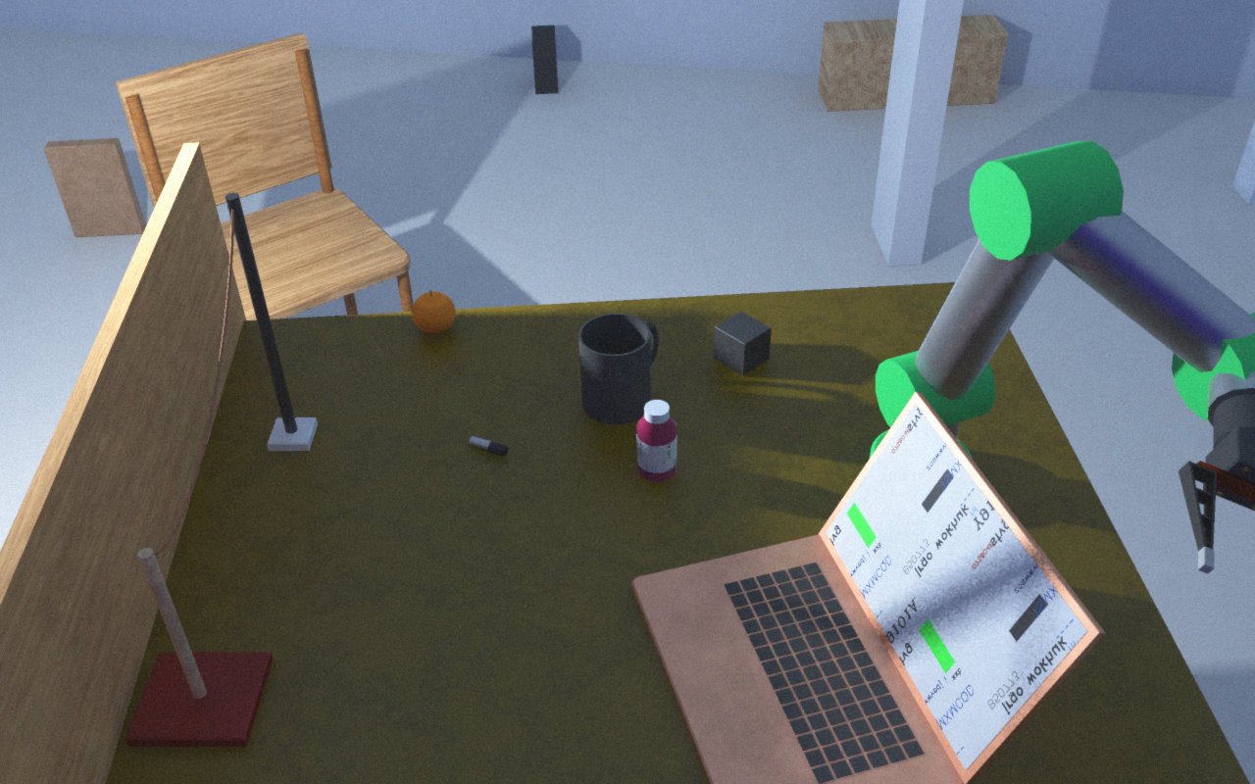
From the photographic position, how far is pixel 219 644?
131.7cm

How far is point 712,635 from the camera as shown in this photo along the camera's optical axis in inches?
51.16

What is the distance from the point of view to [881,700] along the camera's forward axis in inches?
48.44

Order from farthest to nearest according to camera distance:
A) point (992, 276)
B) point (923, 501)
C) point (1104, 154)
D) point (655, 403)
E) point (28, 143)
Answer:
point (28, 143) → point (655, 403) → point (923, 501) → point (992, 276) → point (1104, 154)

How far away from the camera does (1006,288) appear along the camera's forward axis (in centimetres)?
119.8

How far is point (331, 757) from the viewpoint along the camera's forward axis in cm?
120.5

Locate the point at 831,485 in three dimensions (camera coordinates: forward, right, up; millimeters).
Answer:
(1492, 251, -115)

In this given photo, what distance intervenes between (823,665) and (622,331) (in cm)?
53.9

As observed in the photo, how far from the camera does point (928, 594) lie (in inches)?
48.87

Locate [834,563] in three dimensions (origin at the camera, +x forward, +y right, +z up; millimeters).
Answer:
(1376, 235, -195)

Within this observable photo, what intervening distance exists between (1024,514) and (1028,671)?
36.6 cm

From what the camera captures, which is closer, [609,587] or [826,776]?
[826,776]

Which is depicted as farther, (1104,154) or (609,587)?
(609,587)

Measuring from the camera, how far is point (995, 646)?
1.15 meters

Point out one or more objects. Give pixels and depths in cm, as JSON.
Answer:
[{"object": "mug", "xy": [620, 375], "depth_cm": 153.6}, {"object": "laptop", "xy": [872, 630], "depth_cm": 130.1}]

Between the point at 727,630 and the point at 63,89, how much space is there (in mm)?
4088

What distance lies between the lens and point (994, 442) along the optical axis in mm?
1548

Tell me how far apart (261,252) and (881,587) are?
1881 mm
